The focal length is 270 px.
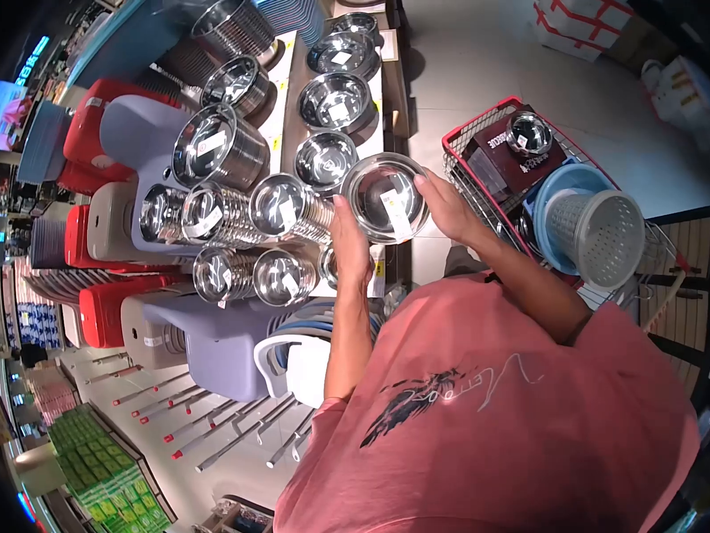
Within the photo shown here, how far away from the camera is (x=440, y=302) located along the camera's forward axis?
15.51 inches

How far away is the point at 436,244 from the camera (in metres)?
1.429

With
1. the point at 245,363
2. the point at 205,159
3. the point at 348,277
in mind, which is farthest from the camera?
the point at 245,363

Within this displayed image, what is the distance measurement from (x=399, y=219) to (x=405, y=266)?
1002 millimetres

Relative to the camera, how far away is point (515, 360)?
8.09 inches

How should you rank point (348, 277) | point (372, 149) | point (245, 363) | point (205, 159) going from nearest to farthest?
point (348, 277)
point (205, 159)
point (372, 149)
point (245, 363)

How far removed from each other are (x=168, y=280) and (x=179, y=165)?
0.978 metres

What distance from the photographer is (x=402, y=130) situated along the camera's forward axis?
51.30 inches

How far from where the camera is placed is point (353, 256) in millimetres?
360

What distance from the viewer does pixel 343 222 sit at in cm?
36.2

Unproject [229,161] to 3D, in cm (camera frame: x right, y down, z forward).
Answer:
(-24.8, -20.6, 46.6)

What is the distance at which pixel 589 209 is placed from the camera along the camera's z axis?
0.421 meters

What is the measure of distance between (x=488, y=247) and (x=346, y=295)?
0.677 ft

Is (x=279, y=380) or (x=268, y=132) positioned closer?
(x=268, y=132)

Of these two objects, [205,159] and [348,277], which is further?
[205,159]

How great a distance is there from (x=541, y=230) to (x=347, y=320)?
58.5 cm

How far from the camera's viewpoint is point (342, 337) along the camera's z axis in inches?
15.29

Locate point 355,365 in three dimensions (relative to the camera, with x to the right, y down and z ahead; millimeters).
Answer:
(-1, 147, 389)

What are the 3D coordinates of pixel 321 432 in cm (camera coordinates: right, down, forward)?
(-4.8, 22.6, 32.0)

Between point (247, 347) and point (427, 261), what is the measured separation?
39.46 inches

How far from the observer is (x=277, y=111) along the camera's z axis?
59.3 cm

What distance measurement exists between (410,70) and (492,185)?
117.2 centimetres

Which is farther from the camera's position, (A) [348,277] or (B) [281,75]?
(B) [281,75]
